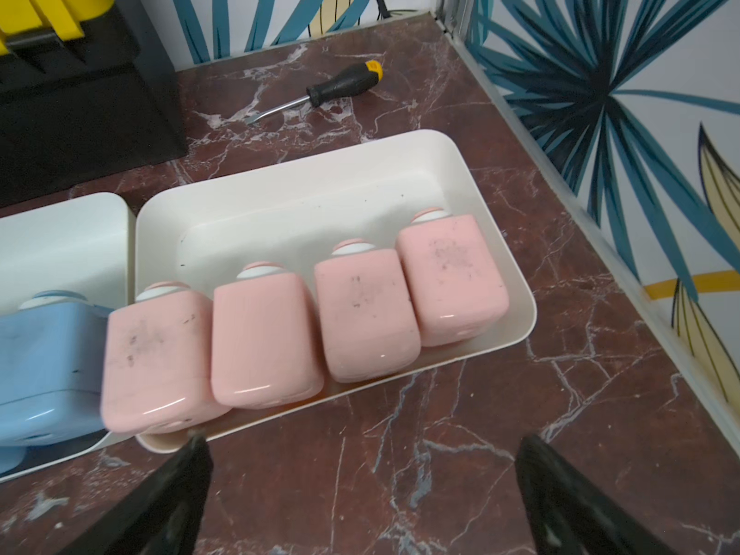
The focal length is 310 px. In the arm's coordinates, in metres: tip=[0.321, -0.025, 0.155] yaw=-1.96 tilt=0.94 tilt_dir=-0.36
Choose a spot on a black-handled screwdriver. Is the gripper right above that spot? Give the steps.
Black-handled screwdriver: pixel (323, 91)
Spot straight below the gripper: (368, 447)
Offset right in the image ≈ -0.050 m
Offset up in the image ≈ 0.322 m
Image right, in the arm's axes = (cos(yaw), sin(yaw)) = (cos(-1.96), sin(-1.96)) = (-0.379, -0.925)
Image up, in the arm's axes = (-sin(yaw), cos(yaw)) = (0.925, -0.379)
Move = offset right · image right + offset up · image up = -0.050 · (-0.379, -0.925) + 0.322 · (0.925, -0.379) = (0.317, -0.076) m
Target = tip + move = (0.321, -0.025) + (0.317, -0.076) = (0.638, -0.101) m
Distance to move = √(0.317² + (-0.076)²) = 0.326 m
Lined up (within 0.02 m)? 0.326 ≥ 0.02, so no
